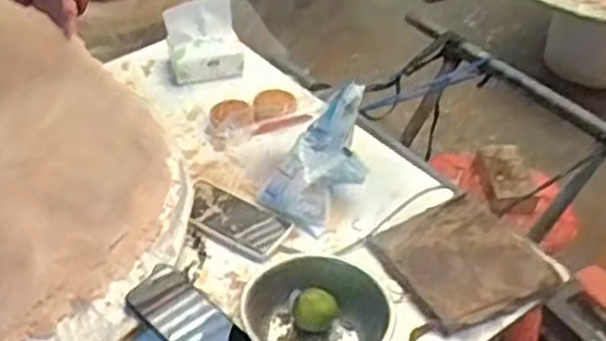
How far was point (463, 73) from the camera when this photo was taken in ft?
4.569

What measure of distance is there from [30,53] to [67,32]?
11.6cm

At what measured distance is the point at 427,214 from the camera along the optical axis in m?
1.020

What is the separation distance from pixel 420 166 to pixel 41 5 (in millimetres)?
651

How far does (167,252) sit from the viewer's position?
3.047 ft

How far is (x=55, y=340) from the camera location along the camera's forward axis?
2.692 feet

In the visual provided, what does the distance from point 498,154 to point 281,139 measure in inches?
21.89

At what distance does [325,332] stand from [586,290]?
93.2cm

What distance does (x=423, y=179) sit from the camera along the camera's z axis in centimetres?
107.7

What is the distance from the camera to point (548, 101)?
53.02 inches

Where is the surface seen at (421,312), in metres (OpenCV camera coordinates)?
(0.138, 0.168, 0.913)

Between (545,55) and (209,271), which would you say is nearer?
(209,271)

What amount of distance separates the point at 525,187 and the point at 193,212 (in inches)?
26.82

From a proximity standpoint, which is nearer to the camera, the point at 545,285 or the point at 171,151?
the point at 545,285

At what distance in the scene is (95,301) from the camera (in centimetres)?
86.5

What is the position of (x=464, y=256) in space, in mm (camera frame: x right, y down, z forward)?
(196, 107, 957)

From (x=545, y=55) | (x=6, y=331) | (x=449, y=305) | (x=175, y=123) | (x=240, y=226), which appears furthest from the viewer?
(x=545, y=55)

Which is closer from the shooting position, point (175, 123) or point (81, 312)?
point (81, 312)

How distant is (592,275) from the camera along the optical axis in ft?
5.436

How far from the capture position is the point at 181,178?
1.034 m

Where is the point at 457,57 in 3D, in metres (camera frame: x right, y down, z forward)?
(0.278, -0.206, 1.431)

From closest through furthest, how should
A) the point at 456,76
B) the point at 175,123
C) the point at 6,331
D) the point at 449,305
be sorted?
1. the point at 6,331
2. the point at 449,305
3. the point at 175,123
4. the point at 456,76

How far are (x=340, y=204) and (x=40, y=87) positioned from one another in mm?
471
